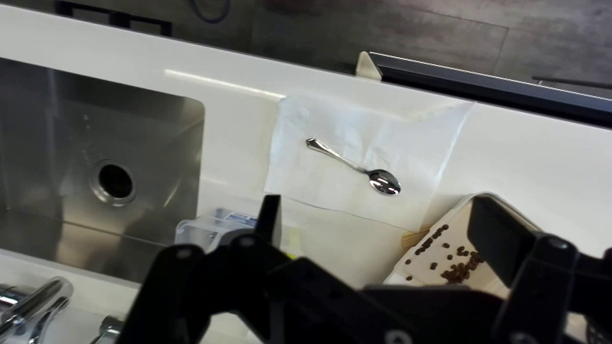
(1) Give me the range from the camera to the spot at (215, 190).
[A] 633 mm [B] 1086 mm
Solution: [A]
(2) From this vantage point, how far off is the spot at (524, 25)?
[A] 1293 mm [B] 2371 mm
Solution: [A]
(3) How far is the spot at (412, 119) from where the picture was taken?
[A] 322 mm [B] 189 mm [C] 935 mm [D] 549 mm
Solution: [D]
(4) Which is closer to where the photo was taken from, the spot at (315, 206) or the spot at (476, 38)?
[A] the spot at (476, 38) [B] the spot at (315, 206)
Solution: [B]
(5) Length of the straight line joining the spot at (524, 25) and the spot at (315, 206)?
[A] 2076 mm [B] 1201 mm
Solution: [B]
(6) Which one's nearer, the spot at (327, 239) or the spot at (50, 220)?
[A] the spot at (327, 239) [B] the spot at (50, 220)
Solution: [A]
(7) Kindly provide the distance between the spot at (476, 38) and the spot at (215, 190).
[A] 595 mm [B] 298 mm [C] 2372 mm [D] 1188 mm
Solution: [D]
